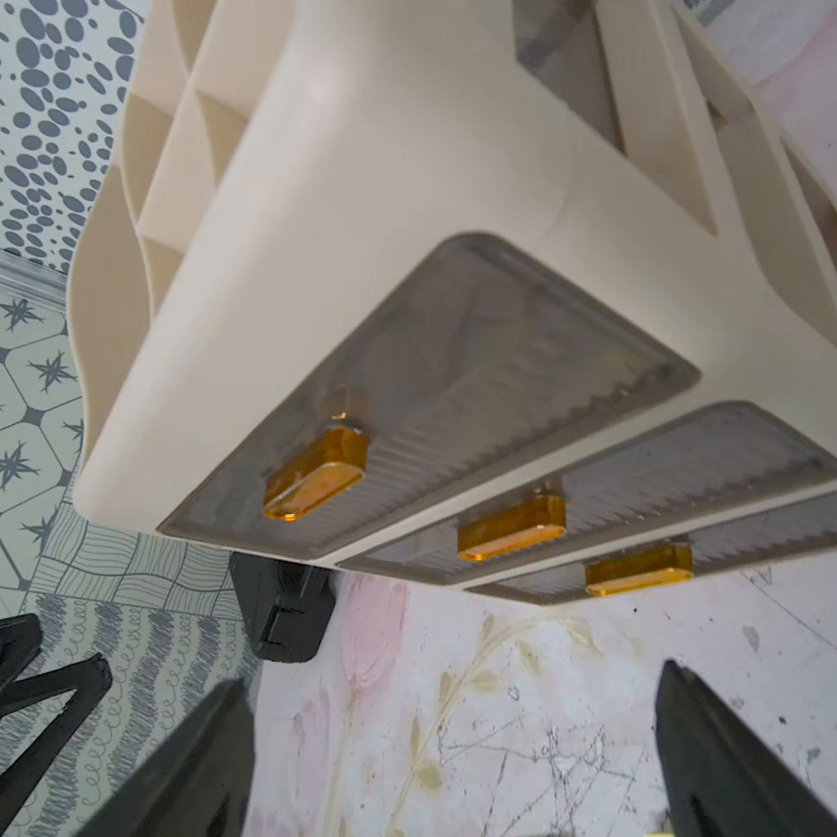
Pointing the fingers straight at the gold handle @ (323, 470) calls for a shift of 3 cm to the left and 1 cm up.
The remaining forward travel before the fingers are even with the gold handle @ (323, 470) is 5 cm.
